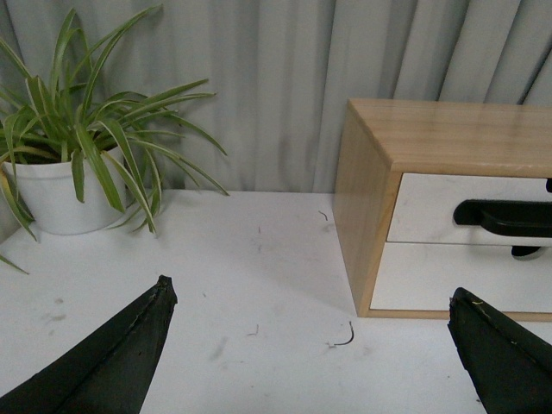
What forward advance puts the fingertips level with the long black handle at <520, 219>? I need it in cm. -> 19.7 cm
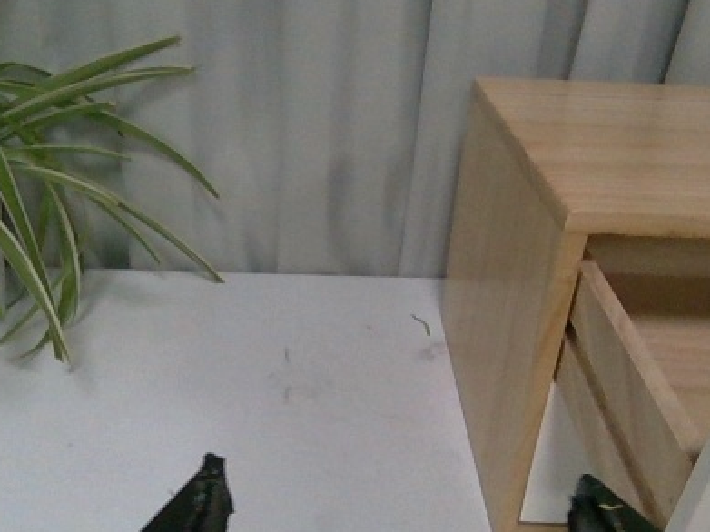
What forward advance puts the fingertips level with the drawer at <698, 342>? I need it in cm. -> 24.2 cm
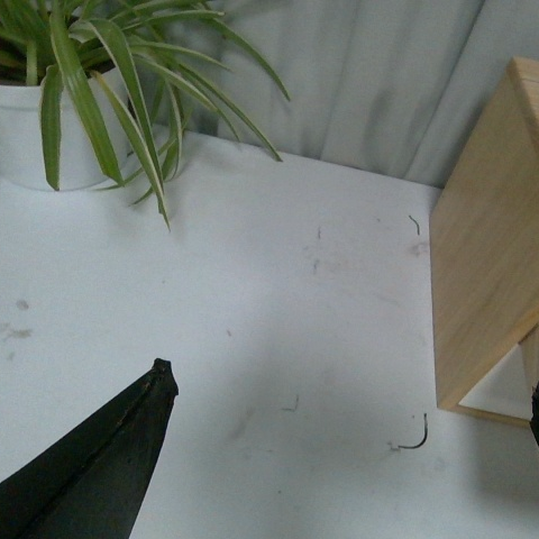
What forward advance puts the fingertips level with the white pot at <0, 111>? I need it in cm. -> 33.1 cm
